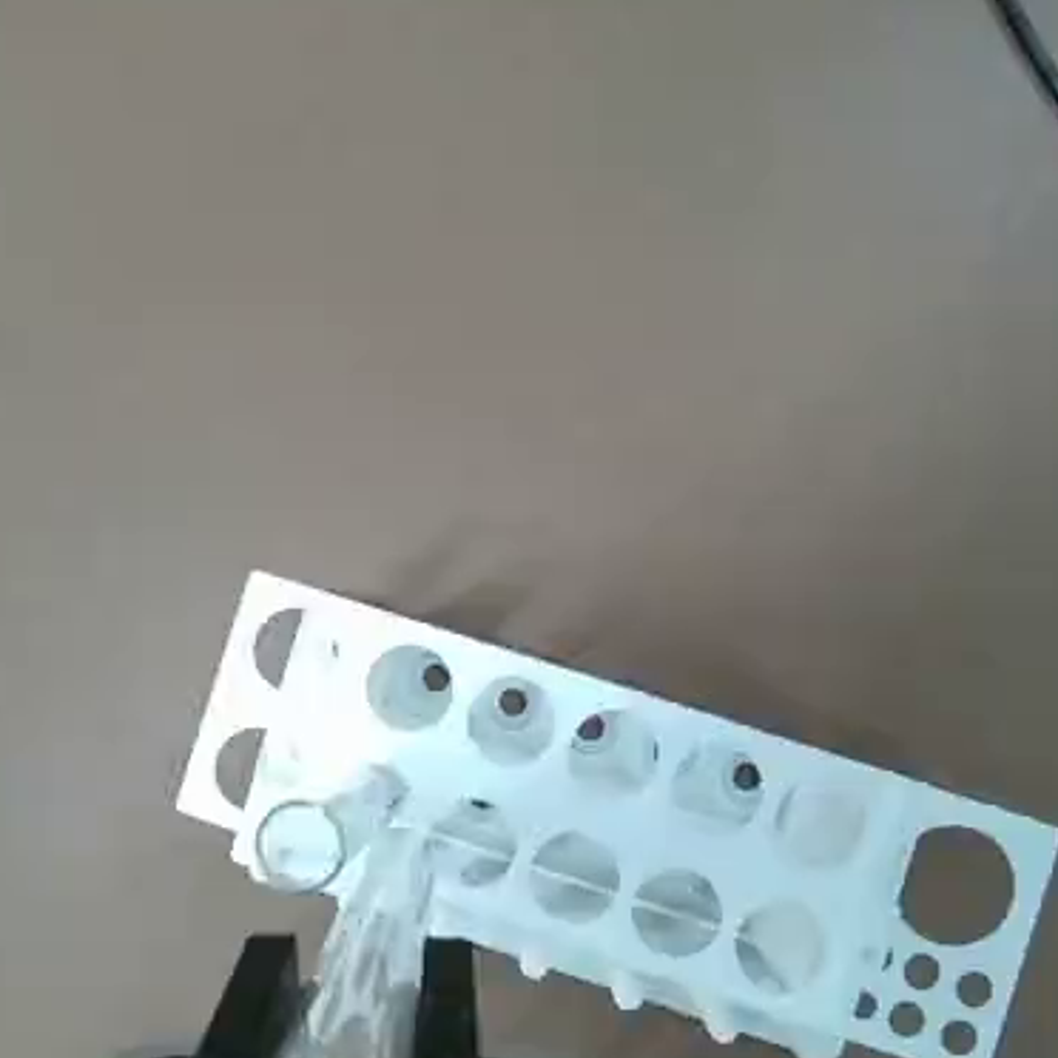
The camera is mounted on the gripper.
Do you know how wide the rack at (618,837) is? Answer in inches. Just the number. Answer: 3.1
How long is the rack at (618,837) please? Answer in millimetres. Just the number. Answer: 223
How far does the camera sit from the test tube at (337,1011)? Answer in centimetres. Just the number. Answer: 13.3
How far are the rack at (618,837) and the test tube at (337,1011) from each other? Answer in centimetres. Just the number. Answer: 16.6
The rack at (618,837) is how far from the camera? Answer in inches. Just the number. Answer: 11.3
